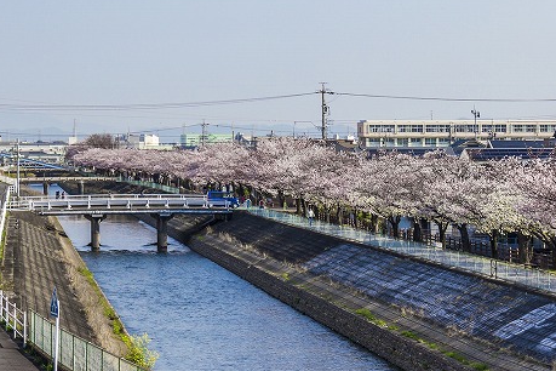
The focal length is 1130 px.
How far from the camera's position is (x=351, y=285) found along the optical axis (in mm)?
64819

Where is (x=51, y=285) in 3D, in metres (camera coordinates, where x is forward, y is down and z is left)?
(65.38, 5.65, 12.76)

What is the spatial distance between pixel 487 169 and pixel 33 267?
3089 cm

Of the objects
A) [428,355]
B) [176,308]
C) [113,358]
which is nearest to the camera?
[113,358]

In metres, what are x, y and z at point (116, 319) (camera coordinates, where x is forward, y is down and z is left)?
(61.42, 7.15, 8.56)

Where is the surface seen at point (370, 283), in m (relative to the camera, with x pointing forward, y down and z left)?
(63.17, 5.47, -5.15)

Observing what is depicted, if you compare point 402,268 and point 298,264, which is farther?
point 298,264

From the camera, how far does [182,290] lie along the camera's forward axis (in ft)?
255

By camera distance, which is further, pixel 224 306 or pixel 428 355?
pixel 224 306

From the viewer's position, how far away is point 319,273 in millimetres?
71733

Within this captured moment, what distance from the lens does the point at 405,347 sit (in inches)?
1893

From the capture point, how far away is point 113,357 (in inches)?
1199

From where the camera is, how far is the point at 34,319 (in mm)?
38547

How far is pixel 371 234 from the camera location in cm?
7622

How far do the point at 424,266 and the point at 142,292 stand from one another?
23504 mm

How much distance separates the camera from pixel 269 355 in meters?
51.7

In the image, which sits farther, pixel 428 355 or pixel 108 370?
pixel 428 355

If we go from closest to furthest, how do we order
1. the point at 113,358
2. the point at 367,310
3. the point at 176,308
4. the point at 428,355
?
the point at 113,358, the point at 428,355, the point at 367,310, the point at 176,308

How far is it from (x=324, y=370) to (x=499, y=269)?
11022 millimetres

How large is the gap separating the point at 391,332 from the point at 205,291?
2824 centimetres

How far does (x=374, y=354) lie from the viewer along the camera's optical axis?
5165 cm

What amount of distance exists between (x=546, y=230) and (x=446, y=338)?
11976 millimetres

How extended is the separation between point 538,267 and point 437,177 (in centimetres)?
2099
